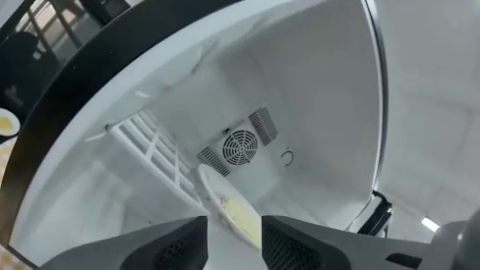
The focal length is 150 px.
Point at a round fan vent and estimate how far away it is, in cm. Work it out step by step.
Position in the image: (241, 144)
Edges: (227, 161), (253, 134)
Apparent span = √((253 − 227)² + (161 − 134)²) = 37 px
Physical span ≈ 8.2 cm
Distance = focal length × physical span / apparent span = 150 × 8.2 / 37 = 33.2 cm
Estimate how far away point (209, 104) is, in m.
0.272
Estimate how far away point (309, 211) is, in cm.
30.1
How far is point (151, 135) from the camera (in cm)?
14.6
